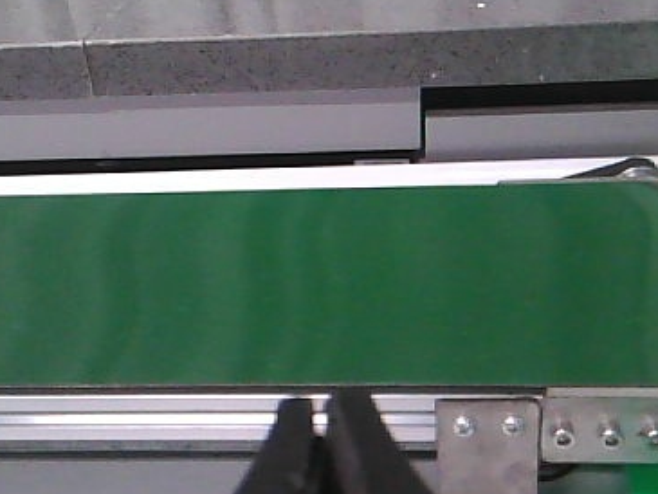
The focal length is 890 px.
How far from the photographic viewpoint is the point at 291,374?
0.305m

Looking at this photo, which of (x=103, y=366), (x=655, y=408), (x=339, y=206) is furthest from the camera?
(x=339, y=206)

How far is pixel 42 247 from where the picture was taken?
39.1cm

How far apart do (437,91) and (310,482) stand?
0.525 meters

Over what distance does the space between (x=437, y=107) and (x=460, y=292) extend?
0.282 m

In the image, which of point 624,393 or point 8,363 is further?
point 8,363

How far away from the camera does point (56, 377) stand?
31.0cm

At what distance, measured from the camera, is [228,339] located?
0.324 m

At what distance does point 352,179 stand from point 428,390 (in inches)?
12.37

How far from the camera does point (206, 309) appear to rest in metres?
0.342

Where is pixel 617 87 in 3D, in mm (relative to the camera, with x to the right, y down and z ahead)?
(191, -106, 590)

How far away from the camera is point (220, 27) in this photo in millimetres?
584

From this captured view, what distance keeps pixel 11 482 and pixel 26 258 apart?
93mm

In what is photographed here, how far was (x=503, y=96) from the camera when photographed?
598 millimetres

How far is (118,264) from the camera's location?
14.81 inches

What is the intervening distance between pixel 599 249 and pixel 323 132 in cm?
27.7

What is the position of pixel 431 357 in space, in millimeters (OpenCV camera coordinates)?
(35, 38, 308)

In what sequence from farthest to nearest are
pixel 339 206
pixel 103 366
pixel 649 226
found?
pixel 339 206, pixel 649 226, pixel 103 366

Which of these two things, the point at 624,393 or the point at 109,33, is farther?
the point at 109,33

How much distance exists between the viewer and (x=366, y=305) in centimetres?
33.8

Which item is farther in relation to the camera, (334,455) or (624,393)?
(624,393)

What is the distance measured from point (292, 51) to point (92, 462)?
11.67 inches

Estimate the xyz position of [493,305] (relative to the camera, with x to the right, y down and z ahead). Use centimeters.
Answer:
(6.1, 2.2, 33.2)
